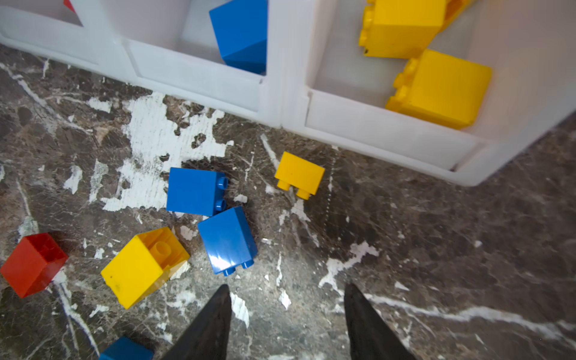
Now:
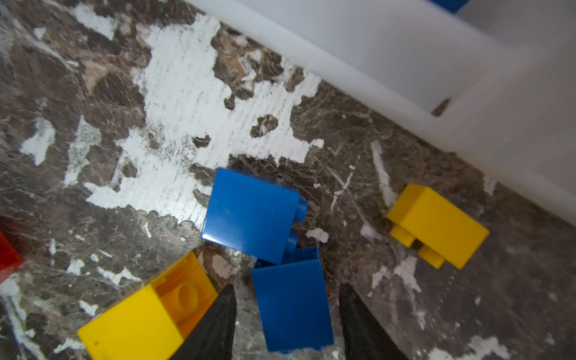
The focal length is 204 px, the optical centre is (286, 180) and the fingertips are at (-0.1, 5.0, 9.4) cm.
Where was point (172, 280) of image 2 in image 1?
[152, 239]
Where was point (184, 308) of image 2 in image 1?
[161, 254]
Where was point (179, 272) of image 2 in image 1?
[157, 235]
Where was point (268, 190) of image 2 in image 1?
[199, 173]
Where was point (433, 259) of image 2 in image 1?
[304, 194]
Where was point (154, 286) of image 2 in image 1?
[141, 238]
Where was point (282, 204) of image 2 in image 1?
[208, 180]
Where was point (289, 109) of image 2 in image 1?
[210, 127]
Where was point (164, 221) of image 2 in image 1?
[149, 211]
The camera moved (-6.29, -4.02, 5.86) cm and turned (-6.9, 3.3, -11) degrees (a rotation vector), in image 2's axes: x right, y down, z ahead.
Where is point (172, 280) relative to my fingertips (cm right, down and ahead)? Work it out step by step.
In image 1: (152, 239)
Lens distortion: small
With the camera's turn undone = (152, 239) rotated by (6.9, -3.3, 11) degrees = (131, 187)
Parallax in y = 187 - 280 = -93 px
Pixels from centre = 187 - 180 = 7 px
Depth = (focal length · move down - pixels from centre · move ahead) / parallax = (204 · (-4.02) - 7 · 5.86) / (-93) = (-820.08 - 41.02) / (-93) = -861.1 / (-93) = 9.3 cm
Right of the camera ≈ -5.2 cm
Down from the camera ≈ 4.3 cm
From the fingertips = (right, down, depth) - fingertips = (-5.2, 4.3, 9.3) - (-0.1, 5.0, 9.4) = (-5.1, -0.7, -0.1) cm
Between the fingers? no
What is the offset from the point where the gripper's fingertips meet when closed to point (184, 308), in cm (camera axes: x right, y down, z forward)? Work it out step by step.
In image 1: (161, 254)
Lens distortion: small
With the camera's turn undone = (161, 254) rotated by (6.9, -3.3, 11) degrees = (138, 204)
Parallax in y = 204 - 308 = -104 px
Pixels from centre = 204 - 180 = 24 px
Depth = (focal length · move down - pixels from centre · move ahead) / parallax = (204 · (-4.02) - 24 · 5.86) / (-104) = (-820.08 - 140.64) / (-104) = -960.72 / (-104) = 9.2 cm
Right of the camera ≈ -4.6 cm
Down from the camera ≈ 5.5 cm
From the fingertips = (right, down, depth) - fingertips = (-4.6, 5.5, 9.2) - (-0.1, 5.0, 9.4) = (-4.5, 0.5, -0.2) cm
Between the fingers? maybe
